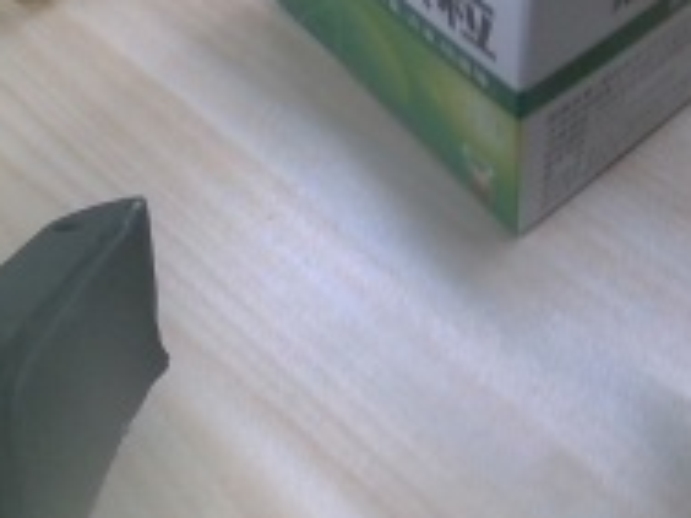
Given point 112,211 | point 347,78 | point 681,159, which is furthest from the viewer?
point 347,78

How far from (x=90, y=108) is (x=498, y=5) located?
0.11 metres

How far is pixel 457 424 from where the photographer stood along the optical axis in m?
0.13

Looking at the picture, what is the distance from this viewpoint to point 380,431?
0.447 ft

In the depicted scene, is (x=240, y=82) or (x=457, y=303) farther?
(x=240, y=82)

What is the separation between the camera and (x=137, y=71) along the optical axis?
17.7 centimetres

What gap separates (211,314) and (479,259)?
0.05 meters

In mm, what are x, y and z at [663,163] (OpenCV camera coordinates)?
(60, -18, 145)

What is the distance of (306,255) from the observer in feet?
0.50

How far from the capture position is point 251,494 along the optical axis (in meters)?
0.14

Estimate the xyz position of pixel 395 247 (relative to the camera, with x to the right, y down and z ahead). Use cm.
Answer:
(0.9, -0.2, 14.9)

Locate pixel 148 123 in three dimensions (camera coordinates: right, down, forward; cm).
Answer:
(-4.2, -2.9, 17.1)

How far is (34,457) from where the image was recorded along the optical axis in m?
0.07

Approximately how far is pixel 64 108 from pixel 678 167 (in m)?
0.13

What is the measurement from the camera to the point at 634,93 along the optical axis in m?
0.13

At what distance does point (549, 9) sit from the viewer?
0.302 ft

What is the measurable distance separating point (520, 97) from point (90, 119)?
0.10 metres

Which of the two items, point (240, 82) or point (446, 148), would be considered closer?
point (446, 148)

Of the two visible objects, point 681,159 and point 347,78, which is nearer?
point 681,159

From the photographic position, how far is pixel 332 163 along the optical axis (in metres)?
0.16

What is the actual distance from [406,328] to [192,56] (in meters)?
0.08

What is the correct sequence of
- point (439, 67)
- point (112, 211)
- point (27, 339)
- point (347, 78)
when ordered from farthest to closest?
point (347, 78), point (439, 67), point (112, 211), point (27, 339)
